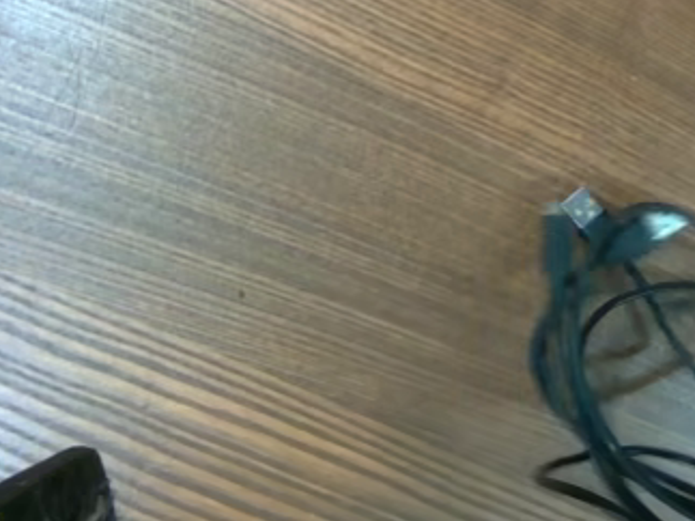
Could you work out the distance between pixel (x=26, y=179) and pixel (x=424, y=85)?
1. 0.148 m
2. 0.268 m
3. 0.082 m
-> 1.
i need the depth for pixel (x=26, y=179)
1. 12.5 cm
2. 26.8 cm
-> 2.
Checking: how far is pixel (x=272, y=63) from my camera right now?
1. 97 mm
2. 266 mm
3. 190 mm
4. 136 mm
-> 2.
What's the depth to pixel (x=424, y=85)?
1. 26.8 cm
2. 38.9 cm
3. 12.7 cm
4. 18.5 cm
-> 1.
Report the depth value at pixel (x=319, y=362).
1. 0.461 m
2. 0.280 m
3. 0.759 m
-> 2.
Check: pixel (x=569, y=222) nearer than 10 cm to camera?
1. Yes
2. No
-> 2.
